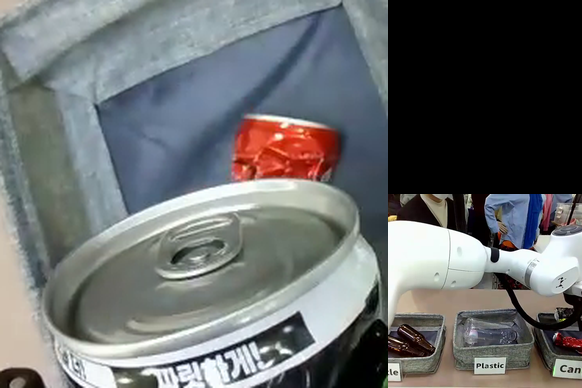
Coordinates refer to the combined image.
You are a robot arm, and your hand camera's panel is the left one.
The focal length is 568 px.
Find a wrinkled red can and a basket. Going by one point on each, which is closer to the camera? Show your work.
Wrinkled red can: at (285, 148), depth ≈ 26.8 cm
Basket: at (36, 122), depth ≈ 30.6 cm
Compare the depths: 26.8 < 30.6
Closer to the camera: wrinkled red can
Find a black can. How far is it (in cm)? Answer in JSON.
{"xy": [215, 374], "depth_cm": 9.2}
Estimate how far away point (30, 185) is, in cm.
28.7
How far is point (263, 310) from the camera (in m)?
0.097
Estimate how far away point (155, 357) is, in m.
0.095
